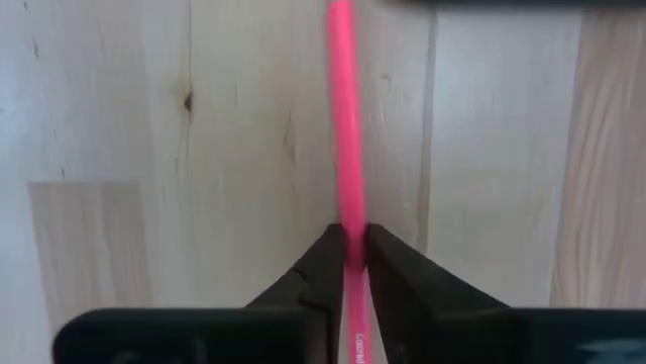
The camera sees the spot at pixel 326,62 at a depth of 3.5 in.
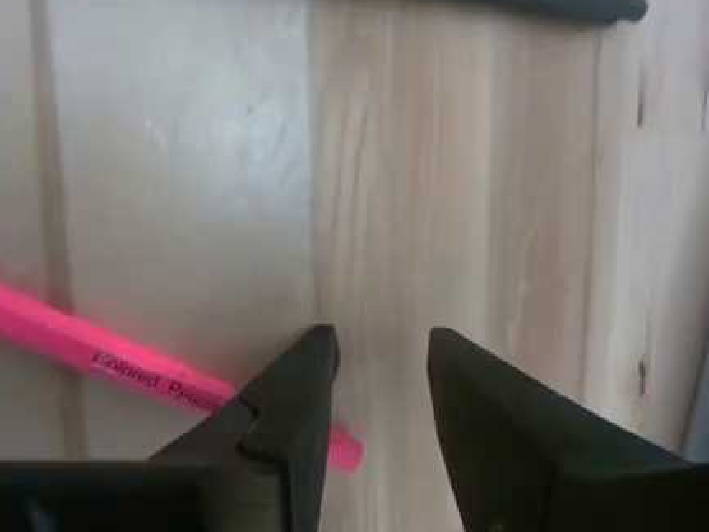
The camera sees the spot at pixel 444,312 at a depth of 4.5 in.
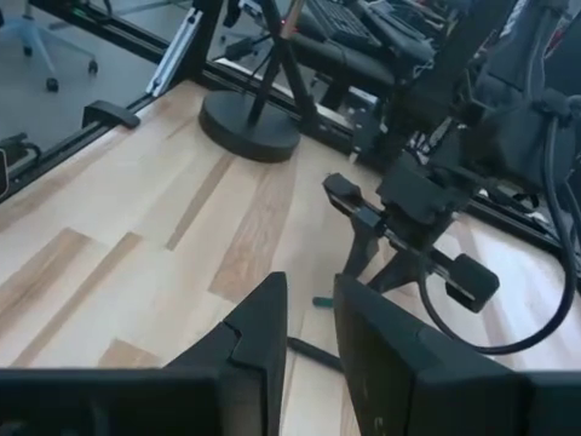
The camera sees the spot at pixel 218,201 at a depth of 17.3 in.
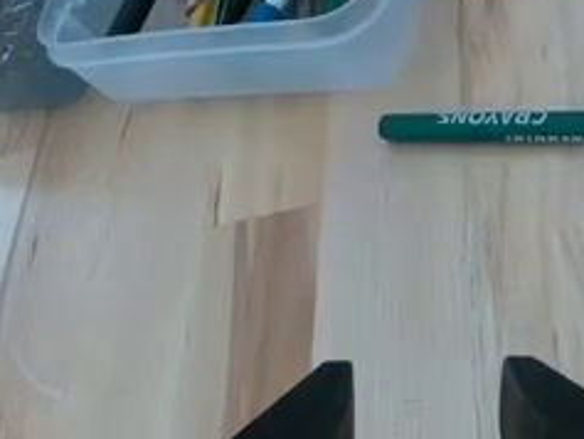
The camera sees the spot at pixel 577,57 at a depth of 8.7 in.
